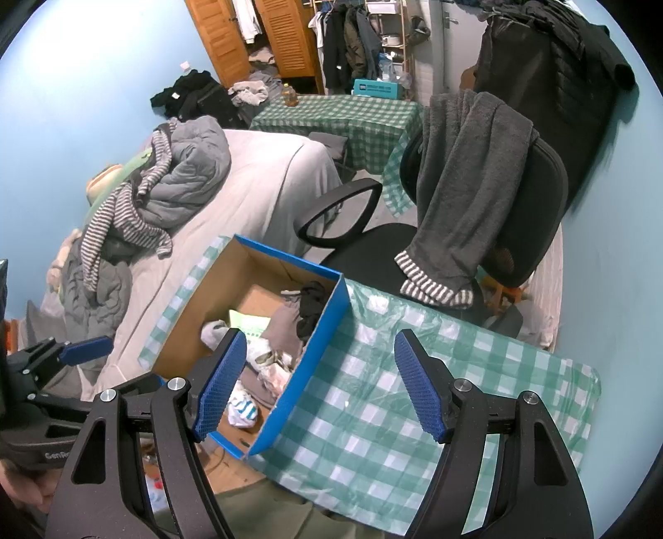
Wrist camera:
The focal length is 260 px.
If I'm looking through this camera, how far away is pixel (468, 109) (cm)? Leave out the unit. 41.1
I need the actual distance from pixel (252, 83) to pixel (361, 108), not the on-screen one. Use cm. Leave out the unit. 103.7
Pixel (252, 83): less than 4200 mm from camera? Yes
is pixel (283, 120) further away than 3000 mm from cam No
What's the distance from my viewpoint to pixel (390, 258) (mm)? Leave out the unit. 737
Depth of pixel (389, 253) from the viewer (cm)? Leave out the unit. 74.6
